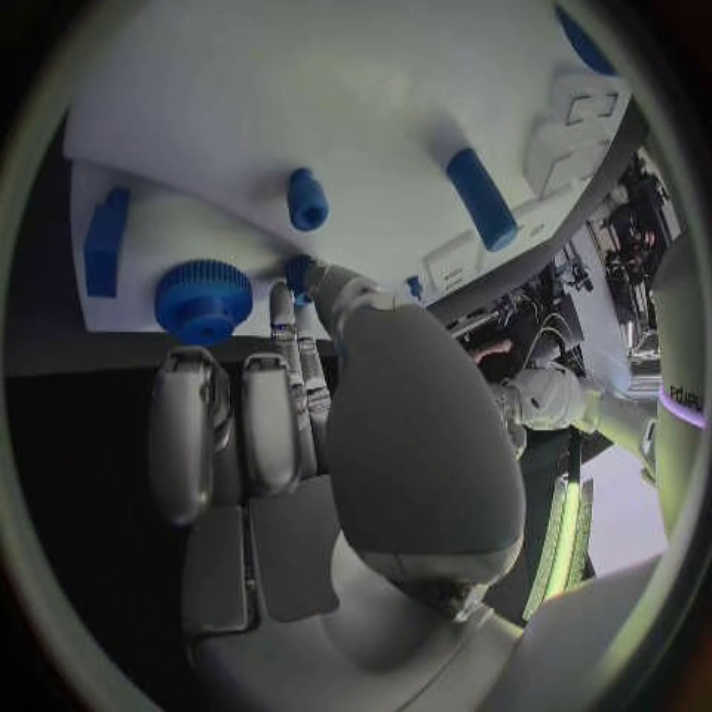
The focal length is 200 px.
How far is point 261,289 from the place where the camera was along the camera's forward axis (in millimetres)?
128

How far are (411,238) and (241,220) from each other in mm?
114

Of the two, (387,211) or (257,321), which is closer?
(387,211)

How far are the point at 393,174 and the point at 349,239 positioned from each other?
1.84 inches

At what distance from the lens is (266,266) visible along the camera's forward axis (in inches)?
4.30

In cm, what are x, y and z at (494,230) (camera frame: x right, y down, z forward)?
(6.1, -4.3, 6.5)

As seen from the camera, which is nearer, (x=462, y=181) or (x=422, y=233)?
(x=462, y=181)

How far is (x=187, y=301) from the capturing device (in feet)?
0.275

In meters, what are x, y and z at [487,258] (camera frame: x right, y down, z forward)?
(0.173, -0.099, 0.206)

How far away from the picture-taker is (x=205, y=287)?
0.084m

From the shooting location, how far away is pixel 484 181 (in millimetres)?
63

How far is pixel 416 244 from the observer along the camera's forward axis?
145 mm

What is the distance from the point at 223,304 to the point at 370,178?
9.3 cm

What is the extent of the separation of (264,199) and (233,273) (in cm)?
4.8

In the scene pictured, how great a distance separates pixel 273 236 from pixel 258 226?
11 mm

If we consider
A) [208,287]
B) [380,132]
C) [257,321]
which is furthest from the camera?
[257,321]

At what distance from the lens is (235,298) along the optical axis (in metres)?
0.103

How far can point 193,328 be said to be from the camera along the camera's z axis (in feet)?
0.297

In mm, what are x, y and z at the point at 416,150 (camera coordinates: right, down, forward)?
(27, -67, 62)

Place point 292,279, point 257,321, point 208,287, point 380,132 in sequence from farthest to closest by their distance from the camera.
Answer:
1. point 257,321
2. point 292,279
3. point 208,287
4. point 380,132

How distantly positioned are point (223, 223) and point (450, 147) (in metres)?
0.103

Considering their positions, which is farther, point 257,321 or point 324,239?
point 257,321

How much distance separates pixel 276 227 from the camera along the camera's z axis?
0.276ft
